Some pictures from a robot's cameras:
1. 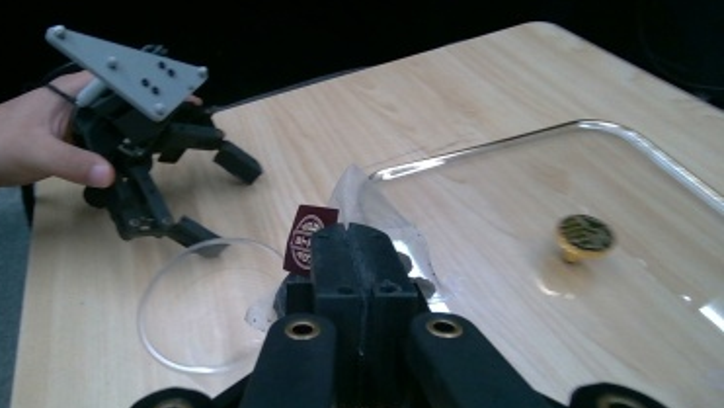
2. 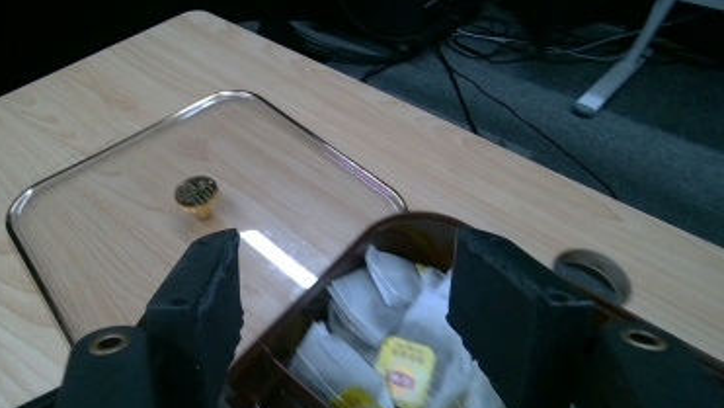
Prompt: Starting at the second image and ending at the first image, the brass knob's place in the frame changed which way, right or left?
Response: right

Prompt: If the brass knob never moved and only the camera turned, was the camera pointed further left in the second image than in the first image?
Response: no

